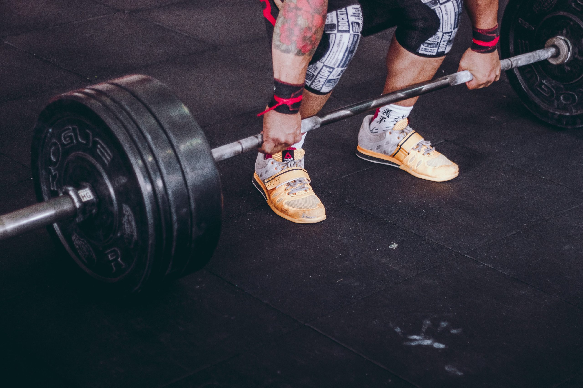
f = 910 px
Operator: Where along the depth axis is the white sock seen at column 388, row 117, counting from the camera?
Robot: 2.37 m
Operator: What depth does the camera see the yellow weightlifting shoe seen at column 404, row 151 at?
Robot: 2.39 m
Operator: Measure how far the point at column 526, row 44 and the yellow weightlifting shoe seen at column 404, row 151 are from each other.
Robot: 0.58 m
Operator: By what amount is the point at column 68, row 56 deeper than the point at column 230, row 187?
Robot: 0.77 m
